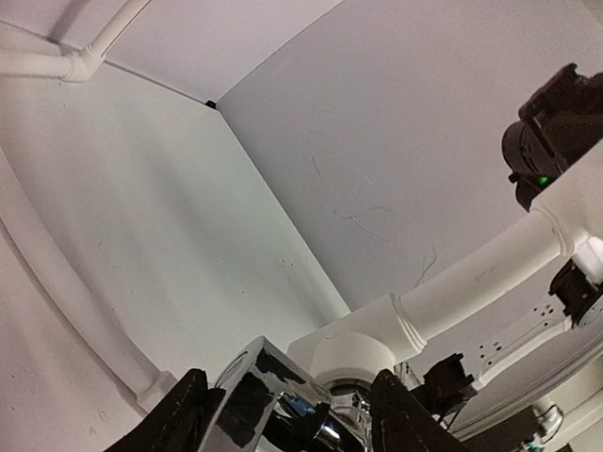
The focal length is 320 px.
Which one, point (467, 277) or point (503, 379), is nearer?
point (467, 277)

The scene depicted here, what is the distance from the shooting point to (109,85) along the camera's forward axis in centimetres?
39.0

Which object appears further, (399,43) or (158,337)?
(399,43)

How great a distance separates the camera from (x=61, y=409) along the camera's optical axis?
0.134 metres

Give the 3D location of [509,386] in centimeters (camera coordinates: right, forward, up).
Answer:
(51.5, 57.5, -39.7)

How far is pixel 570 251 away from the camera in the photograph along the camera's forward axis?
10.6 cm

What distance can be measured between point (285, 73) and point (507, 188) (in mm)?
570

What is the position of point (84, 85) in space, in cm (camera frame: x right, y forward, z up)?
(-27.6, 33.7, 17.9)

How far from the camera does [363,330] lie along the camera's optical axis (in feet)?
0.431

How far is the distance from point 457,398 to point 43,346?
53.0cm

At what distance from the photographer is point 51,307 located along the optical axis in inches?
6.69

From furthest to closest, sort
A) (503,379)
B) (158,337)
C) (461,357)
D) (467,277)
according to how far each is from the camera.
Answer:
(503,379), (461,357), (158,337), (467,277)

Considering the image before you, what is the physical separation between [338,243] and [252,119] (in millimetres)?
362

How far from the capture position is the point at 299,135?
2.356 ft

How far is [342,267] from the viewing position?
0.693 meters

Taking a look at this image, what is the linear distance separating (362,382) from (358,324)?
31mm

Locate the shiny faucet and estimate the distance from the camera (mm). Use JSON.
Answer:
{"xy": [268, 400], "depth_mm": 87}

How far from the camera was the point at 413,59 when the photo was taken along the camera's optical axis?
623 mm
